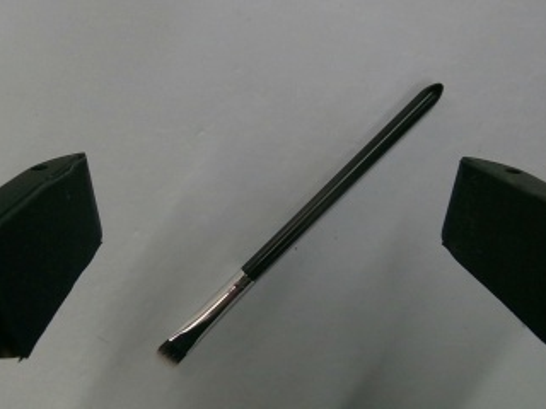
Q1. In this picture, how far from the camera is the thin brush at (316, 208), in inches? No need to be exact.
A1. About 6 in.

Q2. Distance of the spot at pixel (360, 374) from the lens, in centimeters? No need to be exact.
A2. 15 cm from the camera.

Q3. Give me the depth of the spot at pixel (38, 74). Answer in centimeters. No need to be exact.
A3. 14 cm, roughly.

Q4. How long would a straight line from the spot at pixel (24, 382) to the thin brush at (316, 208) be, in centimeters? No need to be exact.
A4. About 13 cm, straight-line.

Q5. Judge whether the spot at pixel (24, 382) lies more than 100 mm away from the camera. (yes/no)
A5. Yes.

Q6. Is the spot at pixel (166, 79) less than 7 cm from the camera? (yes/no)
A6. No.

